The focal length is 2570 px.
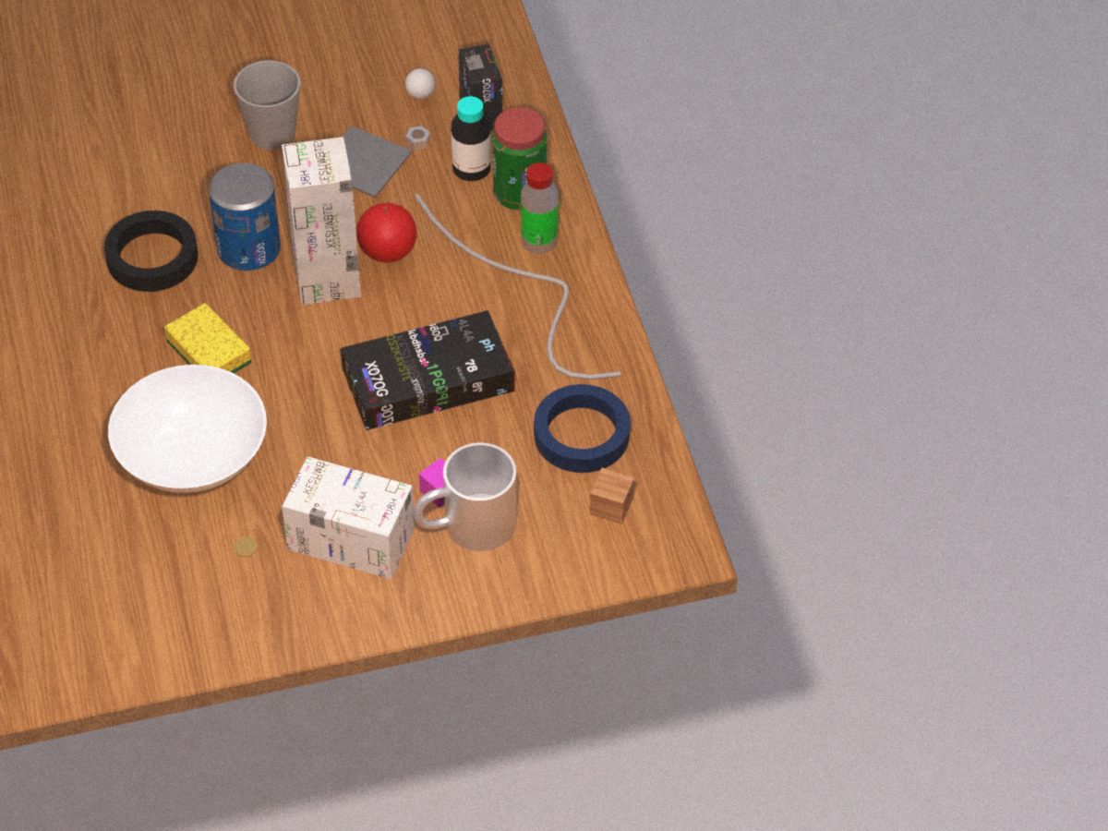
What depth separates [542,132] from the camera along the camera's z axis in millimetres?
2953

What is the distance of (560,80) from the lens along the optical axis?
14.197 ft

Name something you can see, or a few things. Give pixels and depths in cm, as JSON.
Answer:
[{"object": "box", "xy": [427, 369], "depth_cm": 283.1}]

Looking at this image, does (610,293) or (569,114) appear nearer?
(610,293)

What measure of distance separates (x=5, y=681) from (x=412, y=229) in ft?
2.32

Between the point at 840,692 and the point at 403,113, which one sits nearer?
the point at 403,113

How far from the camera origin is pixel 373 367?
2.83 meters

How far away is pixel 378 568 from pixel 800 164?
172.3 cm

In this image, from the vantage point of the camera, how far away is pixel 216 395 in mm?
2823

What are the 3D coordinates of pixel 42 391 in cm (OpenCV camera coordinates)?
(-56.8, -2.7, 285.6)

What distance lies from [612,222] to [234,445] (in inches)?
56.54

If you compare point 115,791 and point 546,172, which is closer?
point 546,172

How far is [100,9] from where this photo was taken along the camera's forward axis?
3244mm

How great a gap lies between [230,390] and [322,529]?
23.5 centimetres

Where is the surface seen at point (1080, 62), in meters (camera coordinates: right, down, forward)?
(0.894, -0.599, 4.365)

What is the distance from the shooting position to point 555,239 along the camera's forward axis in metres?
2.99

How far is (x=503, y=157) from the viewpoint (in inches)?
116.71

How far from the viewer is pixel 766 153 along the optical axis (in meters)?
4.22
